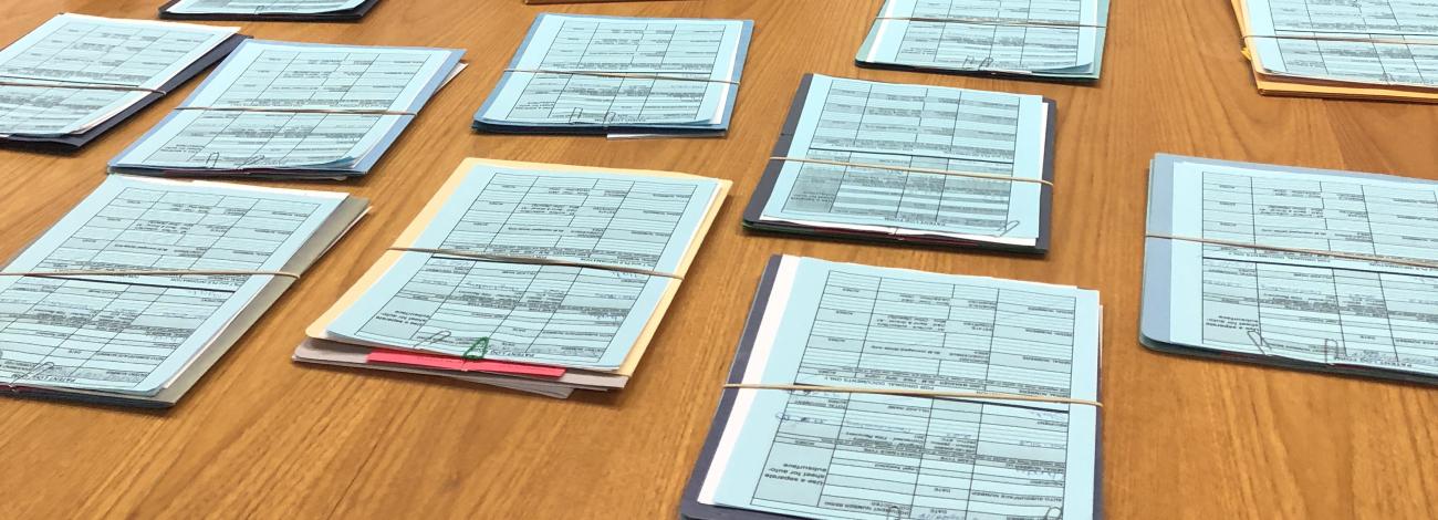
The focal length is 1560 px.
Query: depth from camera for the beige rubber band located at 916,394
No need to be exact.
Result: It's 0.97 m away.
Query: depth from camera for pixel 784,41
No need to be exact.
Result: It's 1.43 m away.
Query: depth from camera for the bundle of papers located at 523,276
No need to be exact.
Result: It's 1.09 m away.
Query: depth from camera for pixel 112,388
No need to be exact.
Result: It's 1.01 m away.
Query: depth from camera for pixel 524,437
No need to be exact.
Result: It's 0.97 m away.
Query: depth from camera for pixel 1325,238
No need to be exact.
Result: It's 1.08 m away.
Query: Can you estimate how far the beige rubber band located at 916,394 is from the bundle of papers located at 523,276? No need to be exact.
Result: Straight line: 0.29 m.
